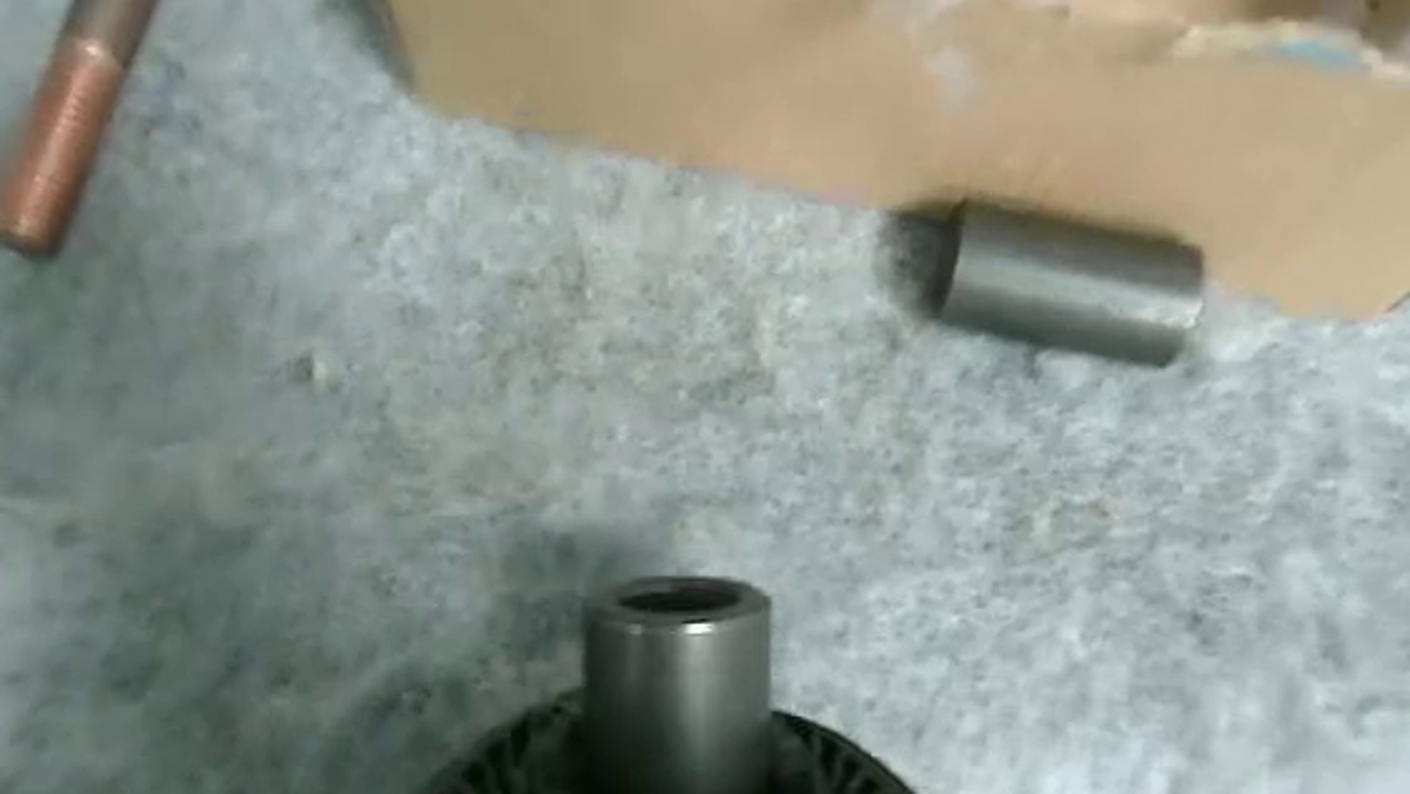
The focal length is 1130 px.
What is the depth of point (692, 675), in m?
0.107
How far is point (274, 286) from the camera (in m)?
0.161
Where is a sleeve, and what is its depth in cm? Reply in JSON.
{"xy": [679, 670], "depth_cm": 10.6}
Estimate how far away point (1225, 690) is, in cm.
15.5
